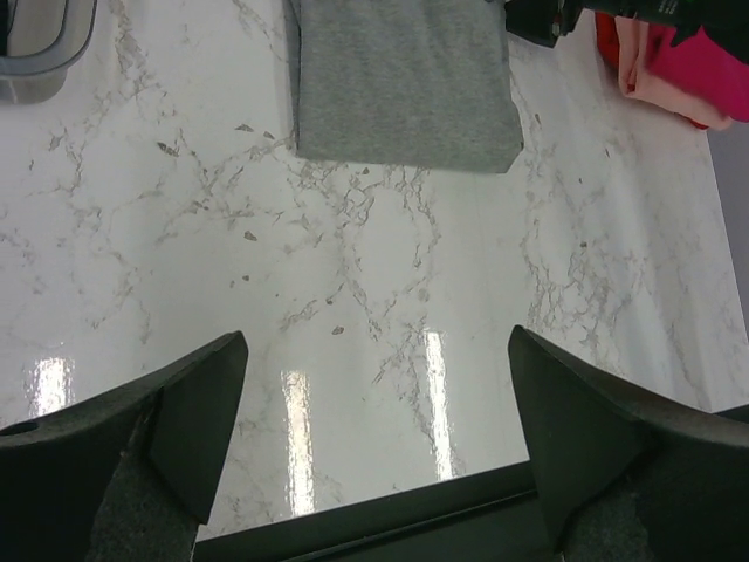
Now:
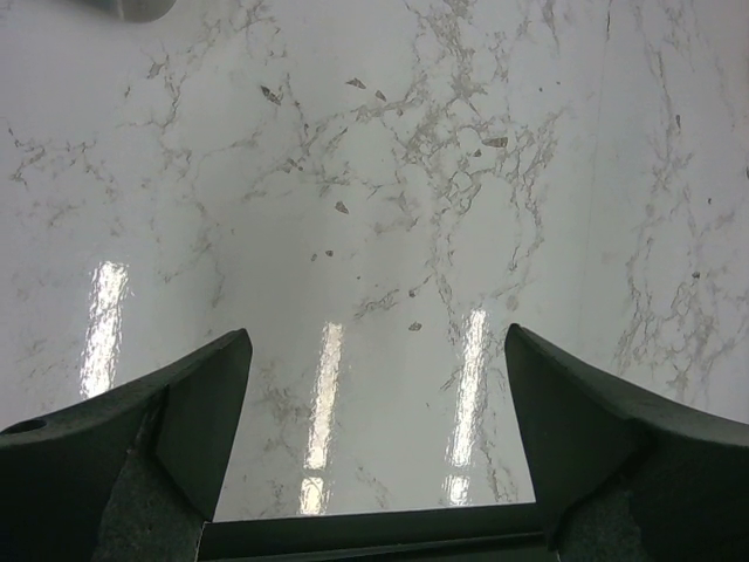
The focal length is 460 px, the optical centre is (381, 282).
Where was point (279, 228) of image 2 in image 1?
[194, 263]
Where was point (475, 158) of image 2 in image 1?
[364, 175]
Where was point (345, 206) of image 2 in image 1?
[253, 234]
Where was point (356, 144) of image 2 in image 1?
[253, 180]
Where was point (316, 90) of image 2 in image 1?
[209, 139]
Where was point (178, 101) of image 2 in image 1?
[81, 166]
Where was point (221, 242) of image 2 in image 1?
[142, 284]
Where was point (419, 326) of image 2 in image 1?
[341, 329]
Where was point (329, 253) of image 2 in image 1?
[245, 278]
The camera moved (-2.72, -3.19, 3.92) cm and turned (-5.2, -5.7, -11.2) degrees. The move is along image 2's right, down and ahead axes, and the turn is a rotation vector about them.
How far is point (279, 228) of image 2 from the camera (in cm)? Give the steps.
Match in image 1: (194, 263)
Lens distortion: small
Without the rotation = (194, 263) rotated by (5.2, 5.7, 11.2) degrees = (254, 192)
Disparity in y = 192 - 228 = -36 px
Pixels from centre = 192 - 282 = -90 px
Depth = (focal length * move down - pixels from centre * move ahead) / disparity = (460 * (-3.19) - (-90) * 3.92) / (-36) = (-1467.4 - (-352.8)) / (-36) = -1114.6 / (-36) = 31.0 cm
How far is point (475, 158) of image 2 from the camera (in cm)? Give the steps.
Match in image 1: (364, 175)
Lens distortion: small
Without the rotation = (364, 175) rotated by (5.2, 5.7, 11.2) degrees = (436, 133)
Disparity in x = 436 - 475 = -39 px
Pixels from centre = 436 - 381 = 55 px
Depth = (focal length * move right - pixels from centre * move ahead) / disparity = (460 * (-2.72) - 55 * 3.92) / (-39) = (-1251.2 - 215.6) / (-39) = -1466.8 / (-39) = 37.6 cm
